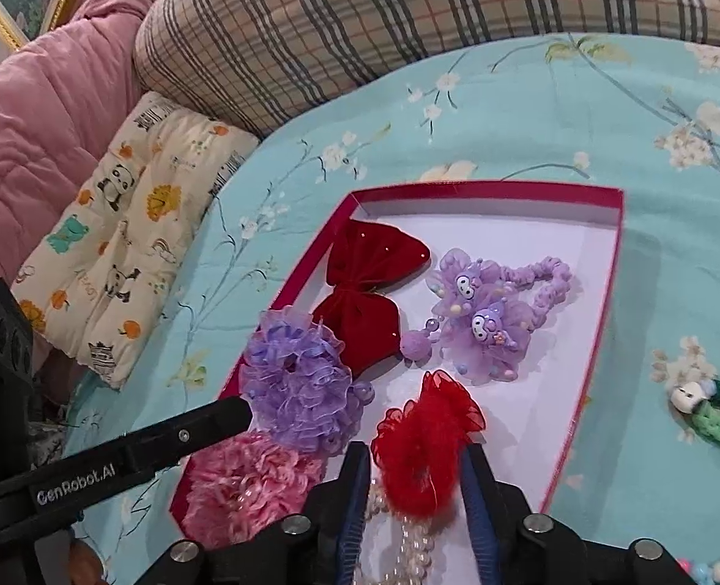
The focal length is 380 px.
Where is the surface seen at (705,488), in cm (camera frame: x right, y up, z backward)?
(14.5, -7.6, -9.3)

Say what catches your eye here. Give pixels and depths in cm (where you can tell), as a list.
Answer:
- red organza scrunchie (426, 444): 14.5 cm
- dark red velvet bow (371, 279): 25.1 cm
- white floor (556, 356): 16.4 cm
- plaid blanket (402, 16)

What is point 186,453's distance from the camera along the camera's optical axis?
13.9 cm

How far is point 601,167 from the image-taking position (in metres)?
0.212

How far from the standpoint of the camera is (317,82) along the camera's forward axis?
45.5 centimetres

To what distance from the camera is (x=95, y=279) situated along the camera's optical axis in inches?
17.26

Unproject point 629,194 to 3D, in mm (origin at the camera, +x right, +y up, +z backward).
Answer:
(168, 72, -195)

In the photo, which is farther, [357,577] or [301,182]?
[301,182]

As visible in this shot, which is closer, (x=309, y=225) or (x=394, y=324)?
(x=394, y=324)

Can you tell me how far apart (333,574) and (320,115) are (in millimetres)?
484

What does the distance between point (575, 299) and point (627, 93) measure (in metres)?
0.195

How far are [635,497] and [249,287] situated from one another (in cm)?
34.5

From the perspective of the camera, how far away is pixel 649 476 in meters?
0.111

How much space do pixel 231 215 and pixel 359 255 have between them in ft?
0.851

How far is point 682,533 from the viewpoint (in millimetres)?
88

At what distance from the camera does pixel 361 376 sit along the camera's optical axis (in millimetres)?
221

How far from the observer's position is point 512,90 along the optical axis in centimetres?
27.8

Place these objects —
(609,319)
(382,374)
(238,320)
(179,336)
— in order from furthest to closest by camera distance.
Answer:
(179,336)
(238,320)
(382,374)
(609,319)
